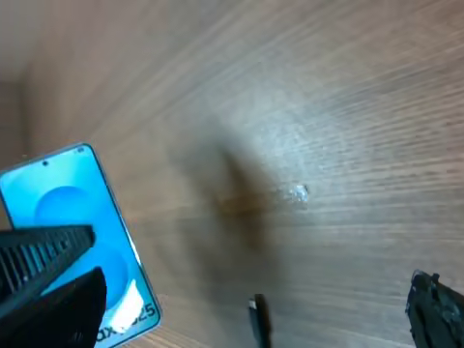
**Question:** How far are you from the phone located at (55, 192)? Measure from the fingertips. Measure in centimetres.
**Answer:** 18.8

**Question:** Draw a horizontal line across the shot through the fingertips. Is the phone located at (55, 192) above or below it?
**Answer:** above

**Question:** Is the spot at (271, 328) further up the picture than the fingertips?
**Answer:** no

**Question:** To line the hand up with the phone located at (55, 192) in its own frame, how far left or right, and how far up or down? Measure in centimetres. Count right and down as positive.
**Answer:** -14.2, 3.2

